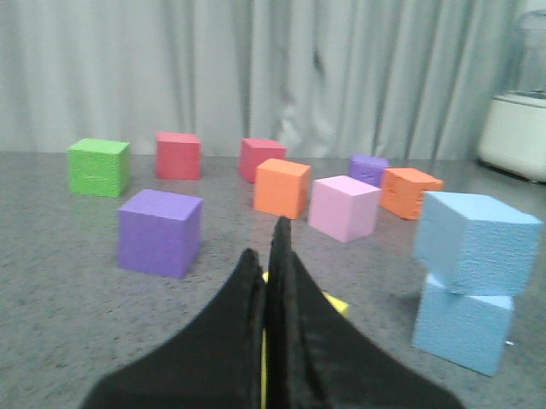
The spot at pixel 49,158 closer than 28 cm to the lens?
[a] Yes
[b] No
[b]
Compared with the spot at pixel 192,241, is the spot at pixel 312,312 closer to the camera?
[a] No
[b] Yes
[b]
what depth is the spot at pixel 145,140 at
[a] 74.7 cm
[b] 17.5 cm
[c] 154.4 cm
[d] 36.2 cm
[a]
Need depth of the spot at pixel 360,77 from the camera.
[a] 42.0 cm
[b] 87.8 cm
[b]
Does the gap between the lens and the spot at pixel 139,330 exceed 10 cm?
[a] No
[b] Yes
[b]
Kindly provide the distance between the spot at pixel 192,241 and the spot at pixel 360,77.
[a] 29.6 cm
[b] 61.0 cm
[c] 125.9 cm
[b]
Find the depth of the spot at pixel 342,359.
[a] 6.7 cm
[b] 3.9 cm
[a]
